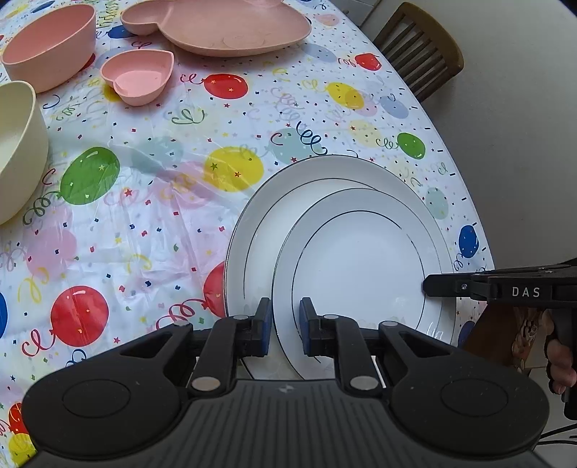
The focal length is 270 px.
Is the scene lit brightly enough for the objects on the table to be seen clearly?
Yes, the table is well lit and its objects are clearly visible.
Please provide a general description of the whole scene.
A black gripper is positioned over a table covered with a colourful balloon-print cloth, where two white plates overlap. Pink and cream dishes stand towards the upper left. A wooden chair and a grey floor are visible beyond the table on the right.
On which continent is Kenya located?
Kenya is located in Africa.
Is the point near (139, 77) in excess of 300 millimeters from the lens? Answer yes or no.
No.
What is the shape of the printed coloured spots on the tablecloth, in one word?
Round
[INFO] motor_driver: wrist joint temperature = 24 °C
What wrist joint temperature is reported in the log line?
The reported wrist joint temperature is 24 °C.
